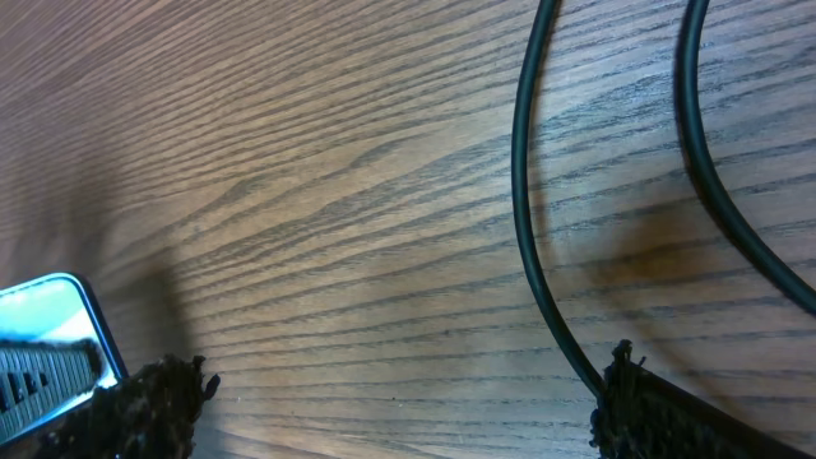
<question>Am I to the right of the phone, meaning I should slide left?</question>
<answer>Yes</answer>
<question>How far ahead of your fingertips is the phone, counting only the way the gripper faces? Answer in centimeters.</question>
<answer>7.5</answer>
